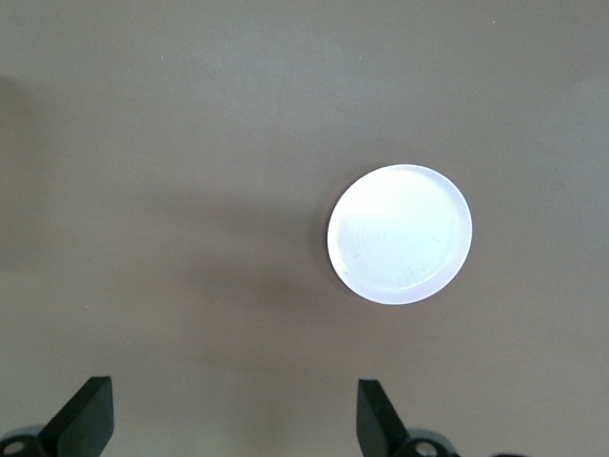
- Distance the end effector must still advance to draw level with the white plate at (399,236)? No need to be exact. Answer in a sentence.
- In the pointing direction, the distance still to close between the jaws and the white plate is 0.39 m.
- Is the white plate rightward of where the gripper currently is? (yes/no)
- Yes.
